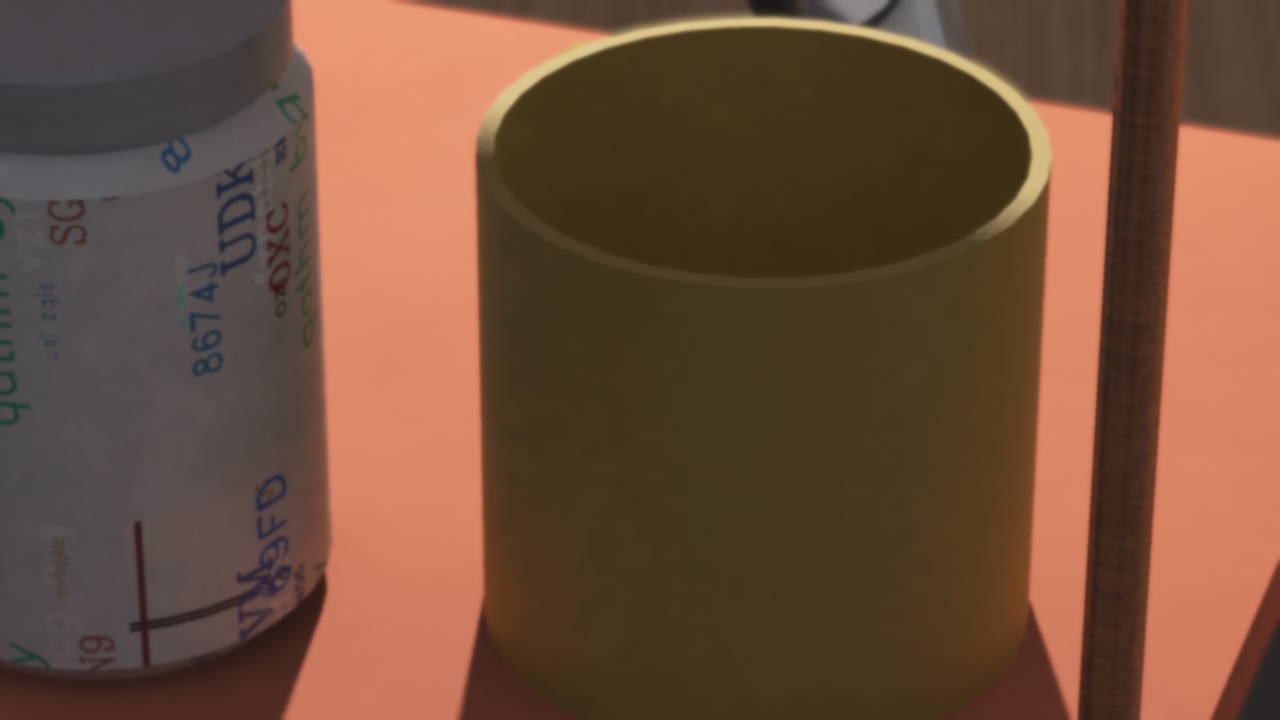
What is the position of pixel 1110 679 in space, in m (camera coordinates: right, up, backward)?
(0.066, -0.045, -0.657)

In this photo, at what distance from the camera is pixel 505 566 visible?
0.756m

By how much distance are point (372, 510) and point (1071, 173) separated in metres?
0.179

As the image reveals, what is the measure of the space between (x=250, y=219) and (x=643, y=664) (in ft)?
0.308

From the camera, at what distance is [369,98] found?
36.99 inches

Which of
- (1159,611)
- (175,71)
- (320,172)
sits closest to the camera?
(175,71)

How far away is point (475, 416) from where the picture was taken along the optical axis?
2.733 ft

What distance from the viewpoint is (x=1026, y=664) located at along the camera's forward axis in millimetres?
766

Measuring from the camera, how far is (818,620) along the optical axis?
0.731m

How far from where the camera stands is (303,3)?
0.977 meters

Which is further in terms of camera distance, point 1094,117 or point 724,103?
point 1094,117

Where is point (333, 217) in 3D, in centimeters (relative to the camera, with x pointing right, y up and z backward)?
(-5.9, 2.7, -89.7)

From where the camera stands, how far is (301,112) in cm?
73.4

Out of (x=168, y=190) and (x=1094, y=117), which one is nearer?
(x=168, y=190)

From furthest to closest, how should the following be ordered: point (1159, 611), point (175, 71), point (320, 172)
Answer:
point (320, 172) > point (1159, 611) > point (175, 71)

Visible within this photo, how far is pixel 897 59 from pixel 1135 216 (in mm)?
157

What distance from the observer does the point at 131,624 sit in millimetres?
750

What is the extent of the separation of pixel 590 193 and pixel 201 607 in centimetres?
9.6

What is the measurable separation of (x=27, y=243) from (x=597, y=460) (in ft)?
0.308

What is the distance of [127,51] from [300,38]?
0.837 feet

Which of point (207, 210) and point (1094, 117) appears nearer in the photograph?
point (207, 210)

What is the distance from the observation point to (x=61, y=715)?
2.470ft

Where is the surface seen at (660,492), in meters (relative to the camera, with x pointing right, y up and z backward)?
(0.003, -0.020, -0.721)
